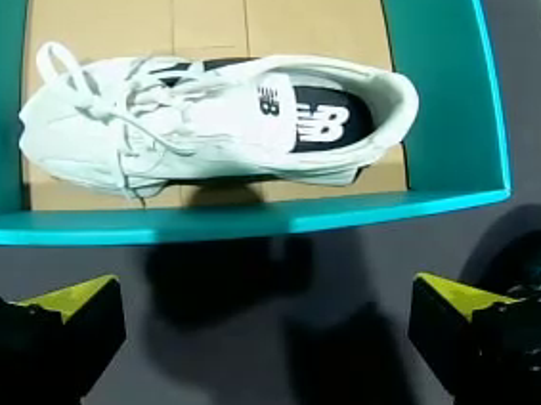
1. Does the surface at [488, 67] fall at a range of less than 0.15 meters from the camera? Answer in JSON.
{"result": false}
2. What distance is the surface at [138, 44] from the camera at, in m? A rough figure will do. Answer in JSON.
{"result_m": 0.32}
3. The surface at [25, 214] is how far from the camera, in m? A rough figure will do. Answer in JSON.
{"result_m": 0.27}
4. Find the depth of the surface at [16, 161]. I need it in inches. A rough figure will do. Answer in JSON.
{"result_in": 12}
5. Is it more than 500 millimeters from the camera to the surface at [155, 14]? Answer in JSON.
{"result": false}
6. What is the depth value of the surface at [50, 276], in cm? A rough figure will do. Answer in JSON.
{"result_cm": 32}
